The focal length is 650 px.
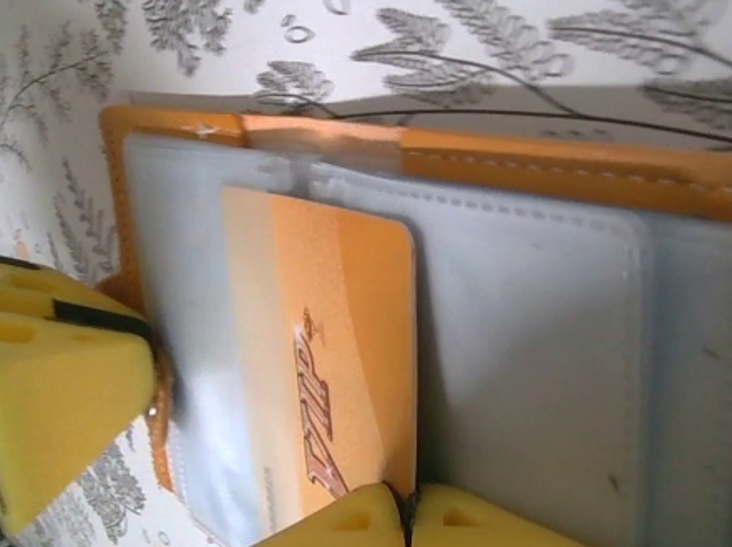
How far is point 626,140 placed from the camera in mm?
70

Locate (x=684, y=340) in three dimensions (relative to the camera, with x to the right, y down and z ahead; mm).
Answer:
(31, 7, 61)

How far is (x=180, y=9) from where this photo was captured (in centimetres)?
13.0

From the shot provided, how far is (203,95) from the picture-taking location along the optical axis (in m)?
0.13

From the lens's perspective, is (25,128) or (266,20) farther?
(25,128)

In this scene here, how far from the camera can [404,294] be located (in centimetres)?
8.3

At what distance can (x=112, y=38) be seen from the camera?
15.5 cm

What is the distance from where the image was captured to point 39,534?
351mm

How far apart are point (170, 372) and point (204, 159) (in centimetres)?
5.7

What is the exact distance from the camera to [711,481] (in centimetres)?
6.3

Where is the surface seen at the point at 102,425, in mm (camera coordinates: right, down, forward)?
(-53, 31, 133)

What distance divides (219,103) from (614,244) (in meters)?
0.09

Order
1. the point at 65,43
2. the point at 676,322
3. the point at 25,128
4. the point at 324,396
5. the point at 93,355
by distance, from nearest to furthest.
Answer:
the point at 676,322 → the point at 324,396 → the point at 93,355 → the point at 65,43 → the point at 25,128

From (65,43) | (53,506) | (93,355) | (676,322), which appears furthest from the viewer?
(53,506)

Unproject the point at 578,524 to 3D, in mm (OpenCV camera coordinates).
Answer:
(25, 29, 74)

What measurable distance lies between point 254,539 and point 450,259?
0.09m

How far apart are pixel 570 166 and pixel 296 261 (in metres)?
0.05

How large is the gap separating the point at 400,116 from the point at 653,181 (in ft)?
0.13

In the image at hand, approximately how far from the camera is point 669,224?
0.197ft

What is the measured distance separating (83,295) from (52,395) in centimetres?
3.9

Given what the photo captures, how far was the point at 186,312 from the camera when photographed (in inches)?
5.52

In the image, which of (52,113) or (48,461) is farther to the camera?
(52,113)

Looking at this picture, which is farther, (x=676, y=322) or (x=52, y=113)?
(x=52, y=113)
